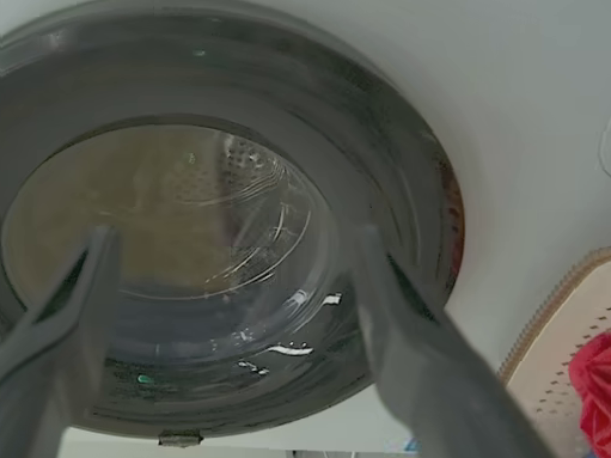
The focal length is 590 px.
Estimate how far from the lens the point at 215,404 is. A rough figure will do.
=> roughly 64 cm
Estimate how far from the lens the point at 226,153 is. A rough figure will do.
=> roughly 51 cm
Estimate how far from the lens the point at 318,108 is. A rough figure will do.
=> roughly 41 cm
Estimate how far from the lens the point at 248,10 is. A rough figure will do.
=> roughly 38 cm
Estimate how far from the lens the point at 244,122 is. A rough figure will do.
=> roughly 42 cm
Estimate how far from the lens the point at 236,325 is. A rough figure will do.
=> roughly 65 cm
